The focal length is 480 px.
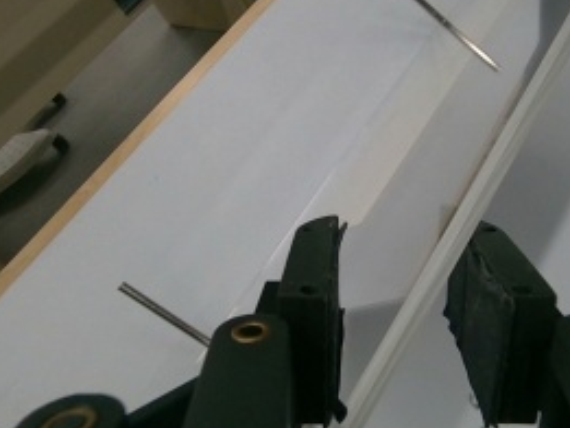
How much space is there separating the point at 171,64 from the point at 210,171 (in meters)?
1.584

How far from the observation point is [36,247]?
0.479m

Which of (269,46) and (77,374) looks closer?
(77,374)

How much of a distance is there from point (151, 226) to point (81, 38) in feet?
3.859

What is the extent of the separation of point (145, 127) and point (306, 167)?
0.238m

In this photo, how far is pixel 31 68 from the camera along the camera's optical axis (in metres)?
1.326

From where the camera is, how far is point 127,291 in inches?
14.53

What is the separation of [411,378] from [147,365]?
0.178 m

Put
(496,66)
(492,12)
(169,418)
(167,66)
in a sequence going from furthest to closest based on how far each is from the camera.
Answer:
(167,66), (492,12), (496,66), (169,418)

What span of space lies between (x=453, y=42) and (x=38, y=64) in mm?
1258

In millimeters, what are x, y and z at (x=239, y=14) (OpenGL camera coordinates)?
(-153, 699, -1716)

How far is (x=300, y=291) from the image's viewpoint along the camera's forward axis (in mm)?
80

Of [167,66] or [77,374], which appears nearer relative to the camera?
[77,374]

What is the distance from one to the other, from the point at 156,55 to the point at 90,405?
6.750ft

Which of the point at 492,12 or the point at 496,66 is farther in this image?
the point at 492,12

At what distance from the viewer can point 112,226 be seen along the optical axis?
16.82 inches

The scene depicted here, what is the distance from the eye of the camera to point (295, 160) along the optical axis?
0.371 metres

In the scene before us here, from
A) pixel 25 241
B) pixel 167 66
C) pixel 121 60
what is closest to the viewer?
pixel 25 241

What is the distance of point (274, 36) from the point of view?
49.3 centimetres

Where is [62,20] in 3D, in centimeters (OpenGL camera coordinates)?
(-57.4, 50.4, -133.7)

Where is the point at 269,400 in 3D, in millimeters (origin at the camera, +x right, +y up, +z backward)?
(-2, -23, -59)

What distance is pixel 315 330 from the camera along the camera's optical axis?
79 mm

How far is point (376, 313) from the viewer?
0.265 m
